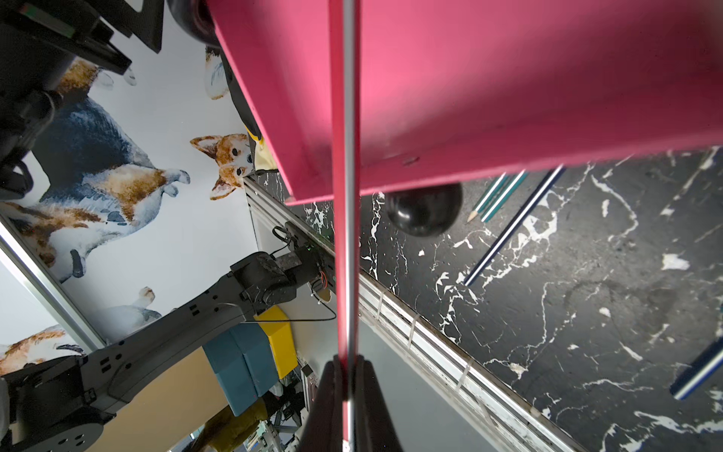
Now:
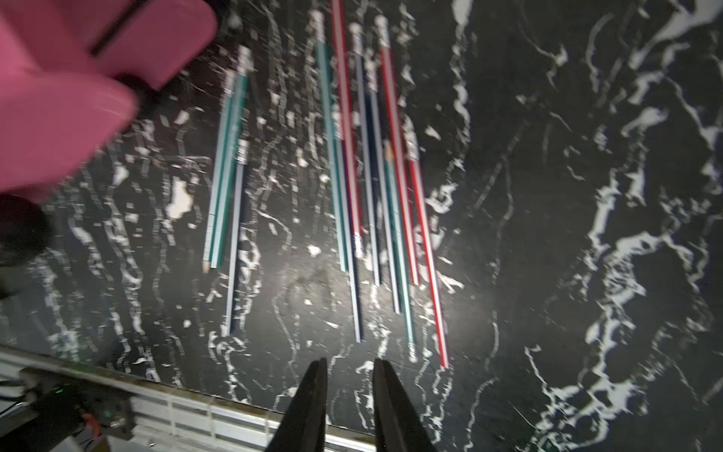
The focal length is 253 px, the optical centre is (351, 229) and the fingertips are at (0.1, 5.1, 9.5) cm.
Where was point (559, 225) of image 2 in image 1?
out of view
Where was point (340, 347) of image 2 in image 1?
[626, 379]
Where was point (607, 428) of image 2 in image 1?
out of view
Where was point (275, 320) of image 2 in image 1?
[535, 302]
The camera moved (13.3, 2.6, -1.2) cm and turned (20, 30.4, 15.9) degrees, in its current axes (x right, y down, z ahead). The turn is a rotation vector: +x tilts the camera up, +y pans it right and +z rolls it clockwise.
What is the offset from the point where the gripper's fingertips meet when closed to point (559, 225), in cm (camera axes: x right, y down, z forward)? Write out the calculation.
Same point in image 1: out of view, so can't triangulate
Estimated depth ≈ 18.4 cm
Right of the camera = (x − centre x) × depth / focal length = (559 − 351) × 18.4 / 253 = 15.1 cm
Down from the camera = (y − centre y) × depth / focal length = (225 − 229) × 18.4 / 253 = -0.3 cm
From the fingertips = (right, down, depth) − fingertips = (15.1, -0.3, 18.4) − (0.1, 5.1, 9.5) = (15.0, -5.4, 8.9) cm
Would closing now pinch that exact spot? no
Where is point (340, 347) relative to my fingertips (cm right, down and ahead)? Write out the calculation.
Same point in image 1: (626, 379)
Lens distortion: small
Without the rotation = (626, 379) rotated by (-20, -30.4, -15.9) degrees = (486, 382)
Parallax in x = 486 − 340 = 146 px
Pixels from centre = 486 − 351 = 135 px
Depth = (focal length × move right − pixels from centre × move ahead) / parallax = (253 × 13.3 − 135 × (-1.2)) / 146 = (3364.9 − (-162)) / 146 = 3526.9 / 146 = 24.2 cm
Right of the camera ≈ -1.0 cm
Down from the camera ≈ 10.5 cm
From the fingertips = (right, down, depth) − fingertips = (-1.0, 10.5, 24.2) − (0.1, 5.1, 9.5) = (-1.1, 5.4, 14.7) cm
Would closing now pinch that exact spot? no
